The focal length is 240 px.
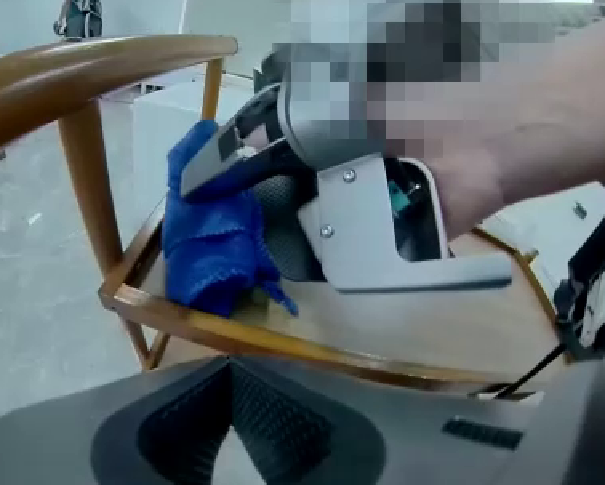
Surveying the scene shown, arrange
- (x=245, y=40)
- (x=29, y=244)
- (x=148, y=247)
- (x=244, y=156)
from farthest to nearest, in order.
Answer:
(x=245, y=40), (x=29, y=244), (x=148, y=247), (x=244, y=156)

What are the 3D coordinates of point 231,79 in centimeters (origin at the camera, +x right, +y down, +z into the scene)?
(-93.5, -247.8, 312.5)

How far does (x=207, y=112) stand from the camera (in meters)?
0.27

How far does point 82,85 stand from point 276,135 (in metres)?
0.10

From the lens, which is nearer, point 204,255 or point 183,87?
point 204,255

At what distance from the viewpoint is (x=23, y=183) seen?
2.548 ft

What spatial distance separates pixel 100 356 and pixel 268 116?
0.87 metres

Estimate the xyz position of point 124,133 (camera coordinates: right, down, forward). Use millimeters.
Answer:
(-1457, -956, 1573)

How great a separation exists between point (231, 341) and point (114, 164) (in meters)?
1.73

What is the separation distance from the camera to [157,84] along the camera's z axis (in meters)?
2.54

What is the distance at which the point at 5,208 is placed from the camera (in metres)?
0.63

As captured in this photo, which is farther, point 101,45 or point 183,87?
point 183,87

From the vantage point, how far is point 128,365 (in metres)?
0.59

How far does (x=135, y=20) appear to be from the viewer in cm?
214.2

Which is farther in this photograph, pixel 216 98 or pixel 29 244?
pixel 29 244

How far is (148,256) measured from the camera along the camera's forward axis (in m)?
0.15

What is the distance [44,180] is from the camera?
873 mm

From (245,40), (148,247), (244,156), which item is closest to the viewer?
(244,156)

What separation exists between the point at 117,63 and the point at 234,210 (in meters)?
0.10

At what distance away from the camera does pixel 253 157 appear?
126mm

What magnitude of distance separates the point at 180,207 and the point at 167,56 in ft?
0.32

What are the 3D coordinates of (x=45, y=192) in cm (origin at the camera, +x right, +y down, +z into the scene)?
(-136.1, -27.9, 82.4)
